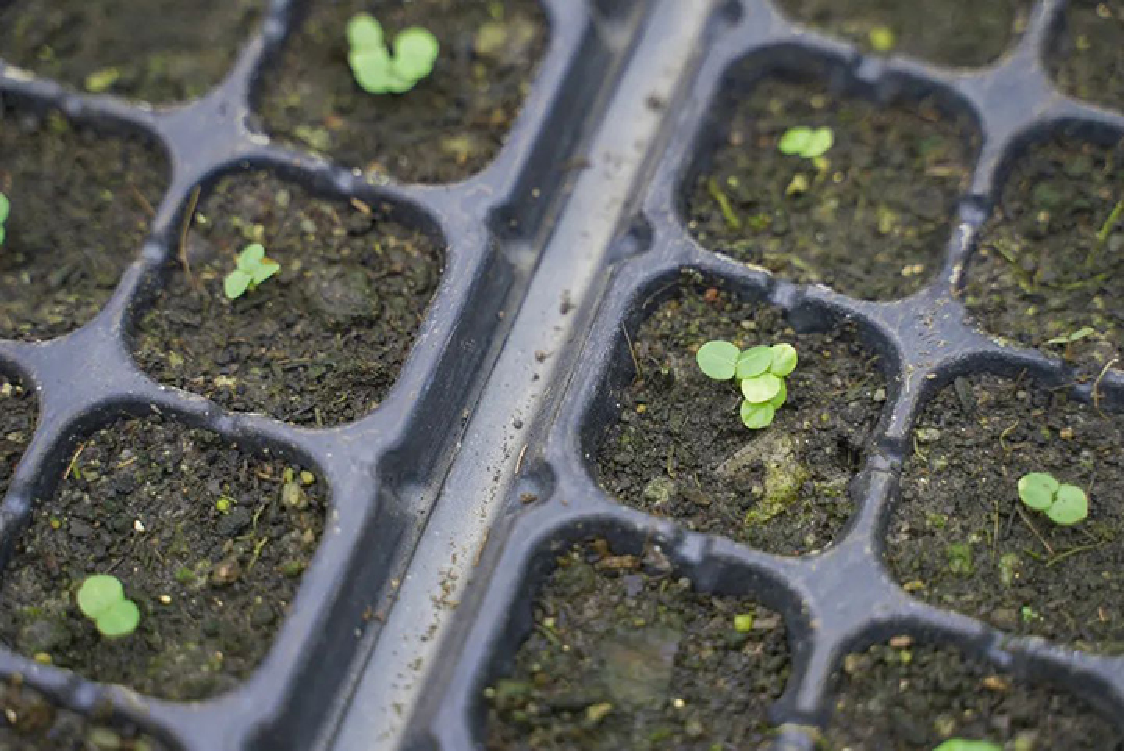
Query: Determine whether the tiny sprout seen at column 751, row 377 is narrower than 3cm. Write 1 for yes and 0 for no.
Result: 1
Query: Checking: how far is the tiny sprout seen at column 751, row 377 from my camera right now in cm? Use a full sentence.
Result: The camera sees the tiny sprout seen at column 751, row 377 at a depth of 26.4cm.
